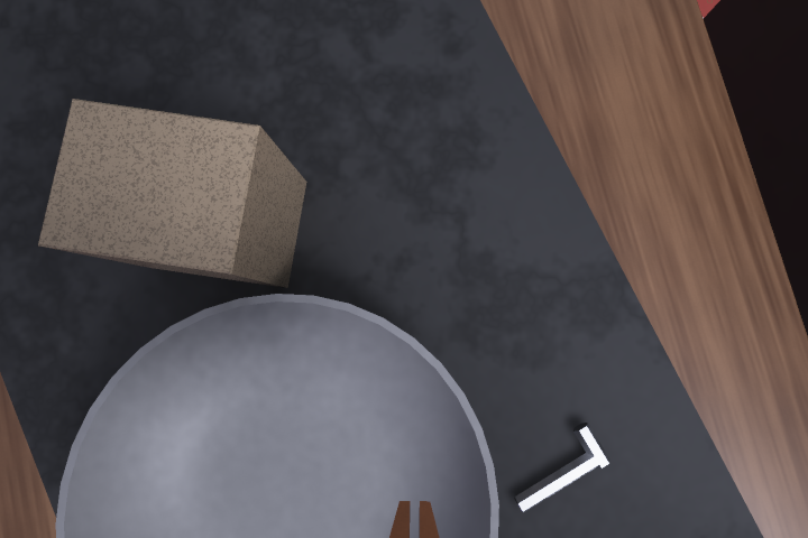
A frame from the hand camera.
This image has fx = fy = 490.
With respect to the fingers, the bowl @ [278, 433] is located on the left.
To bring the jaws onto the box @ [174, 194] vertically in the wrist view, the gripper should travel 3.0 in up.
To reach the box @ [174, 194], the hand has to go left.
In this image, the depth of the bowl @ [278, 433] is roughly 8.4 in.
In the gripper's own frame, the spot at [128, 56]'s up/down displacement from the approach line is 5.2 in up.
